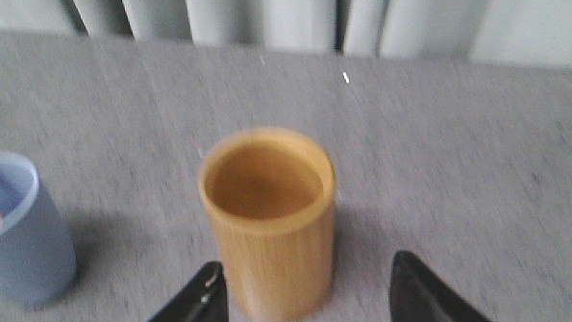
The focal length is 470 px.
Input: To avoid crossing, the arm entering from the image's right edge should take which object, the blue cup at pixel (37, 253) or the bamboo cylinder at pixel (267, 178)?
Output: the bamboo cylinder
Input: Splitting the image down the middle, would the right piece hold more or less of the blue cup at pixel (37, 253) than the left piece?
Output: less
